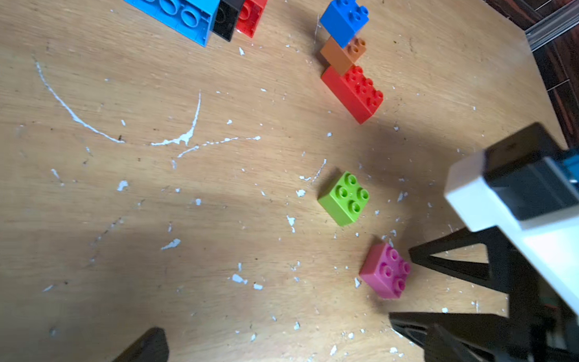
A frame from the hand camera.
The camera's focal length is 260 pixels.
(1) distance from point (377,282) to point (283,206)? Measure in cm.
Solution: 9.8 centimeters.
(2) Could you check which is nearer to the camera, point (483,46) or point (465,320)?
Solution: Point (465,320).
(3) please estimate depth for point (396,339)
Measure in cm.
Solution: 22.6 centimeters.
(4) From this vantage point, how far off is point (345,95)? Measure in cm.
Solution: 27.6 centimeters.
(5) Distance of point (283,206) from the lens? Measure in cm.
Solution: 21.5 centimeters.
